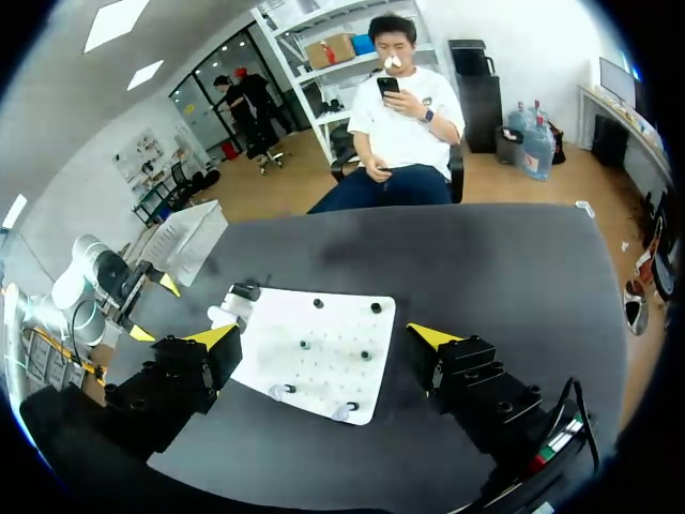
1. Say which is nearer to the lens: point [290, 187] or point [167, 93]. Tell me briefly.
The nearer one is point [290, 187].
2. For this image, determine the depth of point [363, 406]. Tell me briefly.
Looks like 19.6 cm.
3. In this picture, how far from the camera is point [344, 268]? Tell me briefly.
Around 34.2 cm.
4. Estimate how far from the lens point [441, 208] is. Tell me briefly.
Depth: 34.4 cm.
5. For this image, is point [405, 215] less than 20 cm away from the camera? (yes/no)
No.
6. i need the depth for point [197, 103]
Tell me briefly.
Estimated at 333.4 cm.
